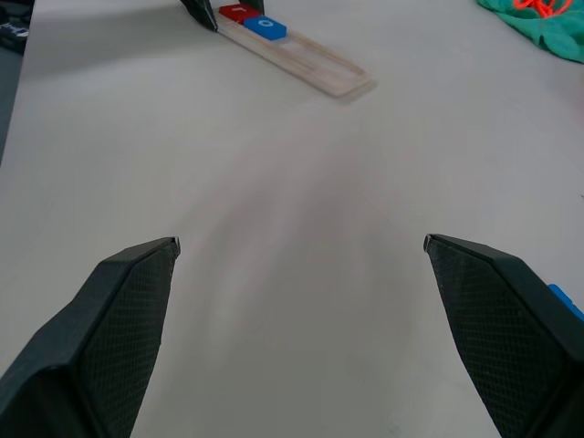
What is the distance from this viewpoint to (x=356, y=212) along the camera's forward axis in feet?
0.645

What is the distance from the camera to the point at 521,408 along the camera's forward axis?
63 millimetres

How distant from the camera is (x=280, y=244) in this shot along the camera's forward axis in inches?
6.95

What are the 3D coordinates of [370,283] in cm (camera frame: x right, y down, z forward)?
(3.8, 2.9, 16.4)

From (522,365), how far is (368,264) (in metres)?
0.110

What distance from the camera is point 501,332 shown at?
2.69 inches

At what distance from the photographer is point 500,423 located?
6.8cm

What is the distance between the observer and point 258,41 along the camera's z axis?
1.045ft

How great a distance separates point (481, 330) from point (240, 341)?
0.091 meters

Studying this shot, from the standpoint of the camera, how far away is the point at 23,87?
237 millimetres

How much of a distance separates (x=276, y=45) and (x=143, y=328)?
304 millimetres

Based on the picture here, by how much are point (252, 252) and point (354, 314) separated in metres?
0.055

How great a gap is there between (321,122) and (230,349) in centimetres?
17.1

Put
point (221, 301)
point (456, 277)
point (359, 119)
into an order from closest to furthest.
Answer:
point (456, 277)
point (221, 301)
point (359, 119)

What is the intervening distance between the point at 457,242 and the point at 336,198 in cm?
11.5

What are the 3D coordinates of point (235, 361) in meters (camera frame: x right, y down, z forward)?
(-0.019, 0.053, 0.134)

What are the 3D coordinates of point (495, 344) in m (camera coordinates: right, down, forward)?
(0.041, 0.025, 0.070)

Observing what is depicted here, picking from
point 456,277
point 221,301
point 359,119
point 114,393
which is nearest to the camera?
point 114,393

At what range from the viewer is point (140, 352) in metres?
0.074

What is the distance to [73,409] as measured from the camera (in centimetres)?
5.7

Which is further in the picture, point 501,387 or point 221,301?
point 221,301

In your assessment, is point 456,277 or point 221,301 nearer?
point 456,277

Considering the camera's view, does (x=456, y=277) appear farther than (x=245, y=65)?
No
